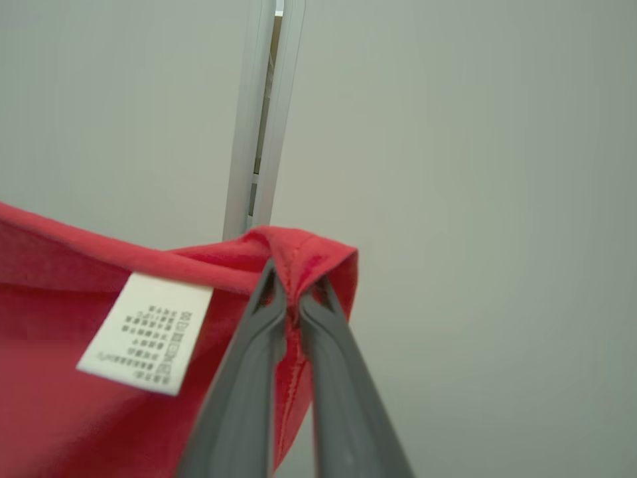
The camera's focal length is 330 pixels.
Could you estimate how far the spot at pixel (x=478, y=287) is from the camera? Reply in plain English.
Roughly 53.7 centimeters from the viewpoint.
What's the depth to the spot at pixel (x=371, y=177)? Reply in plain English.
Estimated at 51.7 centimeters.
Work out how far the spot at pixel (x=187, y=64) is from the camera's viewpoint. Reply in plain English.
About 51.1 centimeters.
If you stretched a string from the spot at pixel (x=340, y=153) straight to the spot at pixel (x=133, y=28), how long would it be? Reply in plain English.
About 40.1 centimeters, straight-line.
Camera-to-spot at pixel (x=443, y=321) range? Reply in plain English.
Around 55.4 centimeters.
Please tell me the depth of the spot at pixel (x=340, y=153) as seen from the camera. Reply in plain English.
Estimated at 51.4 centimeters.
